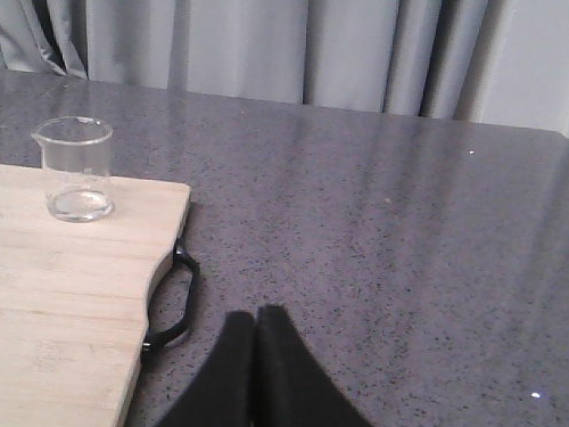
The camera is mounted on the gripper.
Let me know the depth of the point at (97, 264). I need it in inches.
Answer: Around 13.5 in
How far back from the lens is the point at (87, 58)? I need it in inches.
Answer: Around 28.9 in
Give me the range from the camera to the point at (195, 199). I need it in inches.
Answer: Around 18.7 in
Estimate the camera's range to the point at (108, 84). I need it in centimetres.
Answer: Around 73.0 cm
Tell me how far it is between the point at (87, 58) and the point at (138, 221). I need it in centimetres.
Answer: Around 43.2 cm
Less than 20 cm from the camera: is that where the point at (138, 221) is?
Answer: No
